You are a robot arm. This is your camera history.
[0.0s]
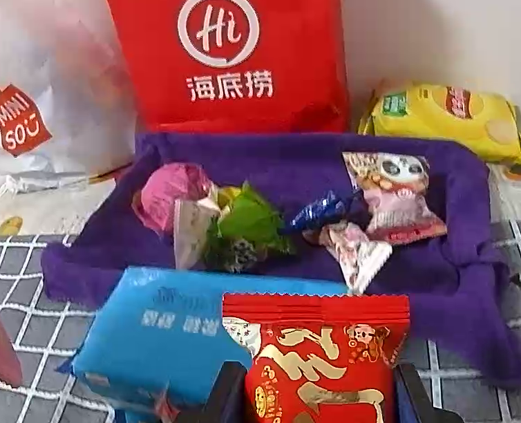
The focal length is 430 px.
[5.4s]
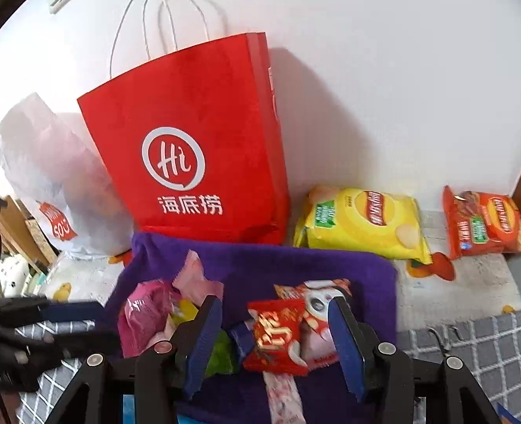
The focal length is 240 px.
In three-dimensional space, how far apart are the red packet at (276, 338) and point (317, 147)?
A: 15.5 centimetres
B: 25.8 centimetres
B
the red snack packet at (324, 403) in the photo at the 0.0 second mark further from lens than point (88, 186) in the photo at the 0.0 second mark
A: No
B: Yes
A
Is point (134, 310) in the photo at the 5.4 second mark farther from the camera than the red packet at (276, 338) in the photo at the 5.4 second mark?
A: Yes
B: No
A
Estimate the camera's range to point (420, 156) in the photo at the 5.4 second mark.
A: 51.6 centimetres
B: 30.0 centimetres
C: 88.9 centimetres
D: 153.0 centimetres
B
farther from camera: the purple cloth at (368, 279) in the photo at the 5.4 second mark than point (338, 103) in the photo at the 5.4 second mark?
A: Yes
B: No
B
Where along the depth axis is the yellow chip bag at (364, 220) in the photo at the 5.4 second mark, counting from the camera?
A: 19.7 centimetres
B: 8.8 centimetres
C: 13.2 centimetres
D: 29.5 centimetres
D
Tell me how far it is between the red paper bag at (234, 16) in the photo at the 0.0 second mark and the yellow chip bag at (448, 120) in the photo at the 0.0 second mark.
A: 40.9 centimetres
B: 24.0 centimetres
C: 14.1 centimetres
B
